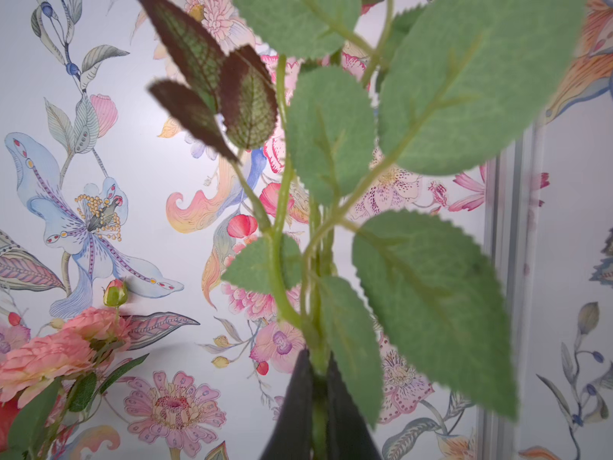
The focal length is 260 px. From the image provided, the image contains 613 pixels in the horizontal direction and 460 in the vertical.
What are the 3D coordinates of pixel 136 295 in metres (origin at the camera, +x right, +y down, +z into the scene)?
(-0.238, 0.085, 0.373)

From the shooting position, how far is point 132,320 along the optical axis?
1.251 ft

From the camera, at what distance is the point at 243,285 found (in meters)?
0.10

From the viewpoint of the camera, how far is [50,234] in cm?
35.5

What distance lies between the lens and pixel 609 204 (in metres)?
0.22

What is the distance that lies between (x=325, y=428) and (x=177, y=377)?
16.09 inches

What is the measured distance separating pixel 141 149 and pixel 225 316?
0.23 metres

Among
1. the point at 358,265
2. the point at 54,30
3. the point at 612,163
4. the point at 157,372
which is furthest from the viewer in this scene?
the point at 157,372

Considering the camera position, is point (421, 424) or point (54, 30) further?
point (421, 424)

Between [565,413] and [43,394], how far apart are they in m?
0.54

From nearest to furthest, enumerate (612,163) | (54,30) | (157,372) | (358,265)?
(358,265)
(612,163)
(54,30)
(157,372)

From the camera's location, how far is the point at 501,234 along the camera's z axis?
33.0 centimetres

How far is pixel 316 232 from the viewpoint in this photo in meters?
0.09

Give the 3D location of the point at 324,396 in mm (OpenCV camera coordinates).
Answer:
(6, 46, 78)

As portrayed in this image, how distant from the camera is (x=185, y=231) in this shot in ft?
1.15

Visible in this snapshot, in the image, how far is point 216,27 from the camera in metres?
0.30

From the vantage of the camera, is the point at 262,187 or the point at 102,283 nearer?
the point at 262,187

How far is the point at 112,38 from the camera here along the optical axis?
302mm

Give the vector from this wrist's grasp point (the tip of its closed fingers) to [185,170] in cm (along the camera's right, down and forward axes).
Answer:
(-15.9, -11.9, 23.7)

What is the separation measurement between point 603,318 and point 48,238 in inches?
25.40

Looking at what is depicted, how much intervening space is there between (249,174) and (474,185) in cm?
29.8

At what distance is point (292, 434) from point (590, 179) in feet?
1.11

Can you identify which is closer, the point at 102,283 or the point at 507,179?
the point at 507,179

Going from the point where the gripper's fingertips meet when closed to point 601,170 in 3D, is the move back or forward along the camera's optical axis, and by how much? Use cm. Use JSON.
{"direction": "forward", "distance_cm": 12.9}

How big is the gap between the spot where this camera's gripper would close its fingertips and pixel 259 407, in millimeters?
385

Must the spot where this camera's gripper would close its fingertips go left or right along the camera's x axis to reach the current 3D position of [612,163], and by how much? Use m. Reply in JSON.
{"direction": "right", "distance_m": 0.268}

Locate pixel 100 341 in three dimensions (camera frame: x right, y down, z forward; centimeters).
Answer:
(-25.7, 12.9, 33.5)
